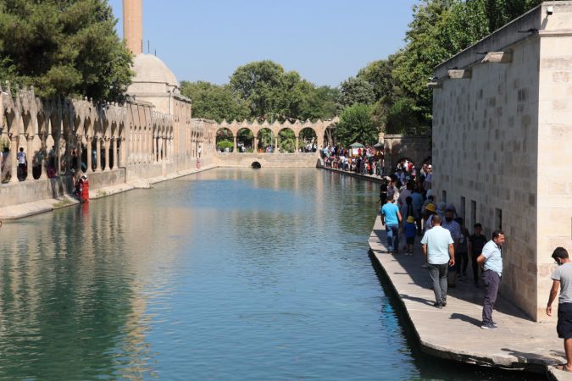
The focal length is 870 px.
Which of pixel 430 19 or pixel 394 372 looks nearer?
pixel 394 372

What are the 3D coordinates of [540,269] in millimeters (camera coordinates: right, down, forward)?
(3551, 1107, 12094)

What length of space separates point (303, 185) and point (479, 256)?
39677mm

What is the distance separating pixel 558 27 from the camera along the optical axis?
1211cm

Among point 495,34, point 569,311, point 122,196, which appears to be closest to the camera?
point 569,311

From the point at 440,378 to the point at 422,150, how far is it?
137 feet

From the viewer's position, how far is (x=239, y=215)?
32000 millimetres

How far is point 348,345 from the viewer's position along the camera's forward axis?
40.2 feet

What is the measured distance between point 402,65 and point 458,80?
43029 millimetres

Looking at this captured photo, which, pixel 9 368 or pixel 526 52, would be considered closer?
pixel 9 368

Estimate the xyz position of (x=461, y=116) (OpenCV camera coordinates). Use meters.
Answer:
(3.79, -1.60, 18.72)

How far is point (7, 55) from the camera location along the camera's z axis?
3559 centimetres

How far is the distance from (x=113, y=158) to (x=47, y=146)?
4531 millimetres

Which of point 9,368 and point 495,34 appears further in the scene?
point 495,34

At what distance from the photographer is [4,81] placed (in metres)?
33.3

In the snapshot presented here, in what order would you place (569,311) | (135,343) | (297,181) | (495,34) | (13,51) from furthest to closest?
(297,181)
(13,51)
(495,34)
(135,343)
(569,311)

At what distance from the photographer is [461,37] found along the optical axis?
42.9 metres

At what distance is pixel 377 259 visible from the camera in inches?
760

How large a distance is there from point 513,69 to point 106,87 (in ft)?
130

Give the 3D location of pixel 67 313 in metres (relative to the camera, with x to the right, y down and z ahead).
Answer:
(-3.61, 2.03, 14.28)

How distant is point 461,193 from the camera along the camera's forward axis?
18734mm

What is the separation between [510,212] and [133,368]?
640 centimetres

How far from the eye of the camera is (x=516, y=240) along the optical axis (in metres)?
13.3
